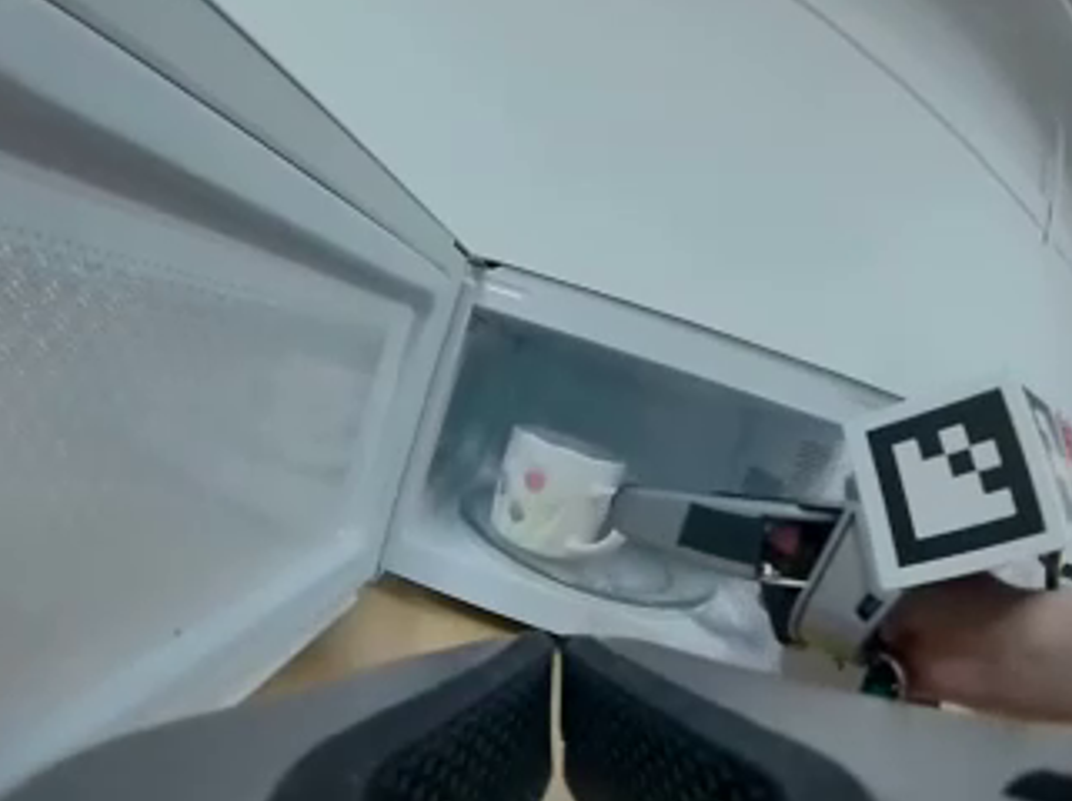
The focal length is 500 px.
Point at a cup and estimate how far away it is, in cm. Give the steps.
Location: (552, 492)
Edge pixels: (557, 435), (557, 555)
Size in the image = 555 - 435 = 120 px
Physical size ≈ 9.6 cm
Distance from the camera = focal length * physical size / size in the image = 500 * 9.6 / 120 = 40.0 cm
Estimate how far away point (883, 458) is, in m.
0.163
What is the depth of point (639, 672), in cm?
9.0
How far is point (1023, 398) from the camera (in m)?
0.134
